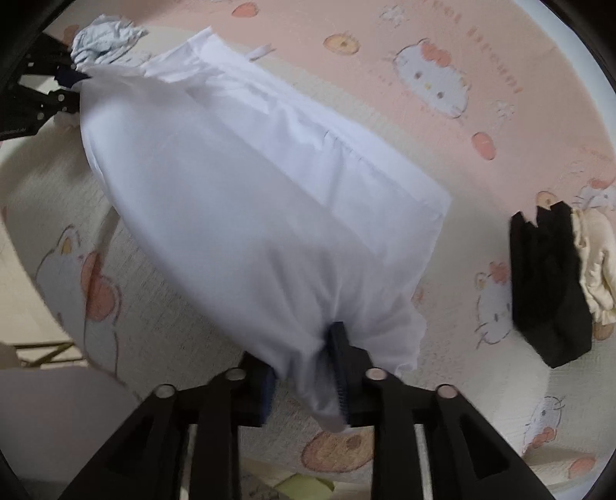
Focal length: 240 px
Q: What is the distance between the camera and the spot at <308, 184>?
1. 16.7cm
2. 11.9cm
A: 1. 16.7cm
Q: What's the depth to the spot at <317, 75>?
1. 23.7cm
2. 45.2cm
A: 1. 23.7cm
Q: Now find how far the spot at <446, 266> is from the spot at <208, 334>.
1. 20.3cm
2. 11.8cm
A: 1. 20.3cm
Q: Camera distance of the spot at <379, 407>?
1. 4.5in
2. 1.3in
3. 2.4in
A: 3. 2.4in
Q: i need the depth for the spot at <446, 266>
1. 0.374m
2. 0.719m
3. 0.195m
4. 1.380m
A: 3. 0.195m
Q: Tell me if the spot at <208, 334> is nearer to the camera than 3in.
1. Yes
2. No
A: 2. No
